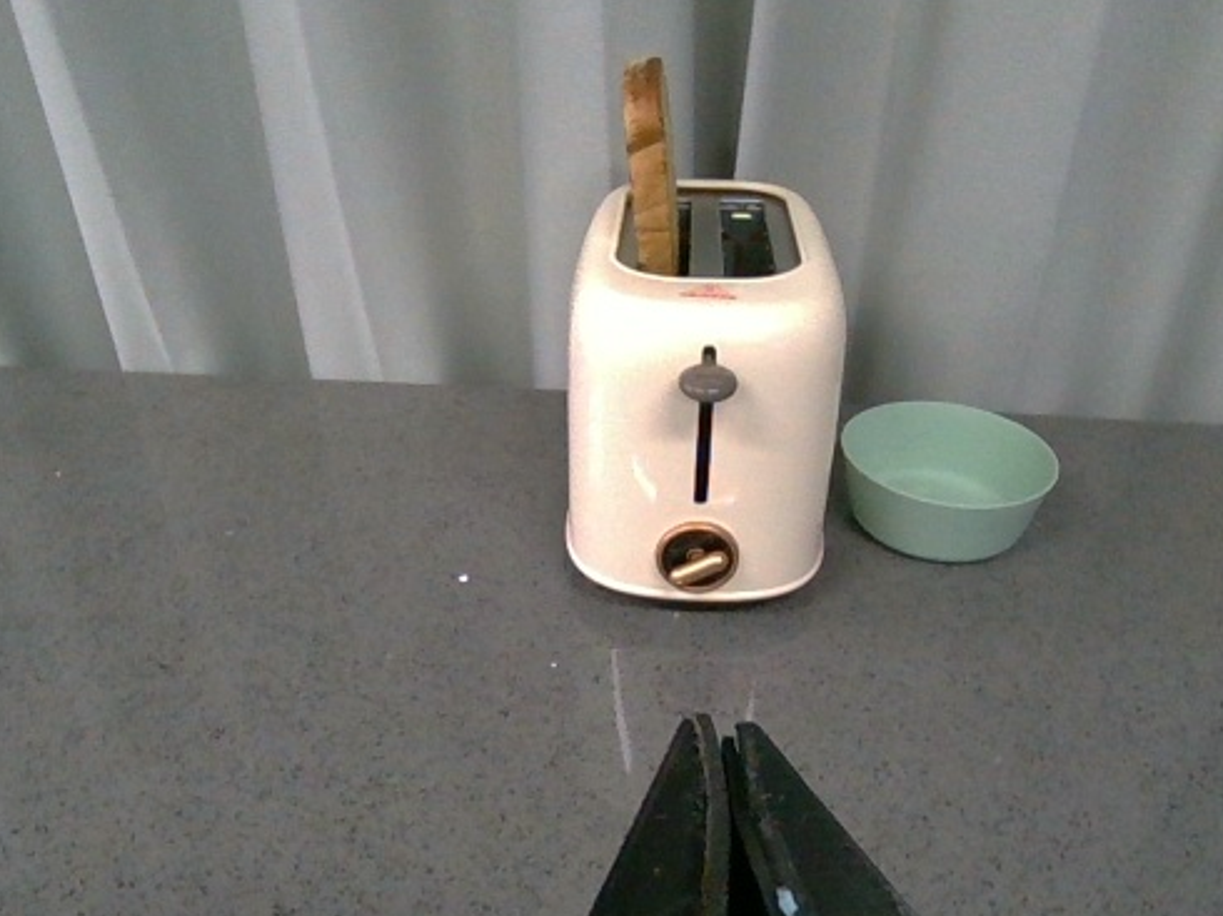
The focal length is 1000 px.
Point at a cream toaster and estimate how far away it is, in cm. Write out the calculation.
Position in the image: (705, 370)
Endpoints: (570, 387), (837, 397)
Apparent span = √((837 - 570)² + (397 - 387)²) = 267 px
Actual span ≈ 12.1 cm
Depth = focal length · actual span / apparent span = 1000 · 12.1 / 267 = 45.3 cm
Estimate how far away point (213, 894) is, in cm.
36.9
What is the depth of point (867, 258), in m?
0.654
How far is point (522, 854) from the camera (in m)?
0.385
